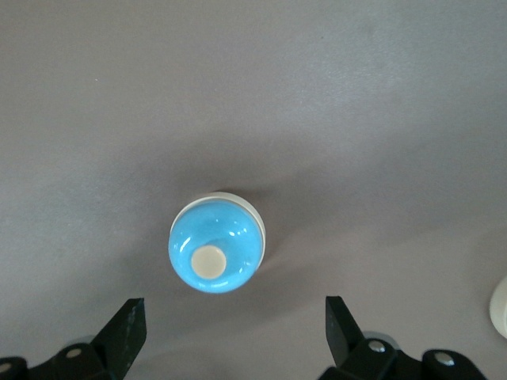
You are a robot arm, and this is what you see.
Measured from the fingertips in the gripper frame, the bell seen at 215,245 lies 0 inches left, 1 inch up and 0 inches forward.
